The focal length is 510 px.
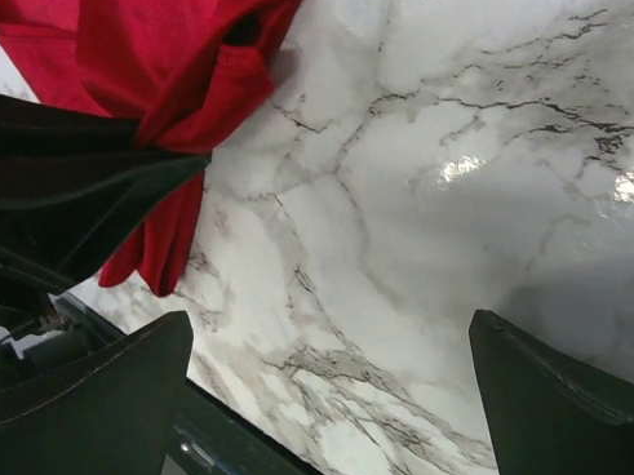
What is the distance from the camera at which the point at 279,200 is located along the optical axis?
21.4cm

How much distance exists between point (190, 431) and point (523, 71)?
400mm

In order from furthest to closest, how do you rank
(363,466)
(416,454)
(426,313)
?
1. (363,466)
2. (416,454)
3. (426,313)

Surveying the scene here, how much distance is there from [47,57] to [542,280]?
0.326 m

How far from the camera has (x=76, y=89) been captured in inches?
12.43

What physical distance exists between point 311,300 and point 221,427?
19.9cm

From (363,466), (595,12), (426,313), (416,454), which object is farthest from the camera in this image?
(363,466)

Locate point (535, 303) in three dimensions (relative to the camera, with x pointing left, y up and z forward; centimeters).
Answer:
(-6.2, -1.9, 13.9)

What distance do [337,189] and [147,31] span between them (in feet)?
0.420

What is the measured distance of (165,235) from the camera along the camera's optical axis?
0.273m

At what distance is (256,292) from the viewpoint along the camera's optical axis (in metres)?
0.257

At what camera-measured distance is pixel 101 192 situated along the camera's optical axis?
0.668 feet

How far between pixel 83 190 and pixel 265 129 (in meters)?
0.070

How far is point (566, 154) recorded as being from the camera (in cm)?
11.9

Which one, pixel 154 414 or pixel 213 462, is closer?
pixel 154 414

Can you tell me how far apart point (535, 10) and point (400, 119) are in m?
0.049

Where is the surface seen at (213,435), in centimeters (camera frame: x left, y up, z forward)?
(7.9, -15.2, 38.9)

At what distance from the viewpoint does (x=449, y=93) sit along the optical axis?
137mm

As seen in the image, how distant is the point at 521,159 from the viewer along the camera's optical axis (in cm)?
12.8

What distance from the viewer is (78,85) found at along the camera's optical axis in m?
0.315

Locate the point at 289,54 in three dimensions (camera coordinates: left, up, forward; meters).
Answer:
(0.009, 0.063, 0.179)

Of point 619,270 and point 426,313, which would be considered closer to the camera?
point 619,270

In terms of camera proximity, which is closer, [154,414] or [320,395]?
[154,414]
